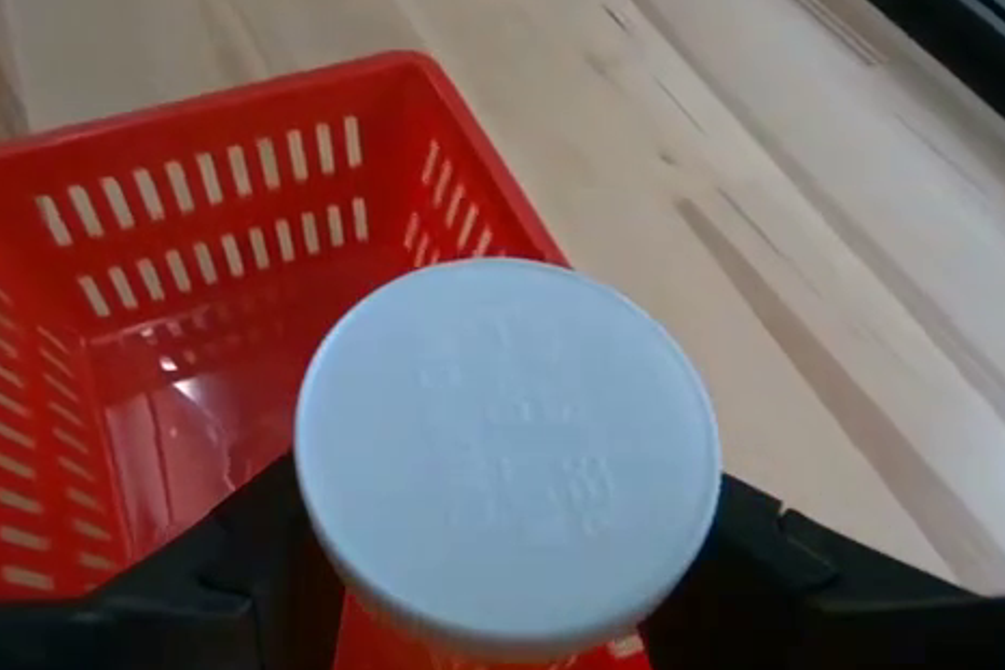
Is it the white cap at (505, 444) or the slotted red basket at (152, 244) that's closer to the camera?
The white cap, by the look of it.
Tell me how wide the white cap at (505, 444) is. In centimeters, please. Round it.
Approximately 4 centimeters.
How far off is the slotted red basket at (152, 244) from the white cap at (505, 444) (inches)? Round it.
About 5 inches apart.
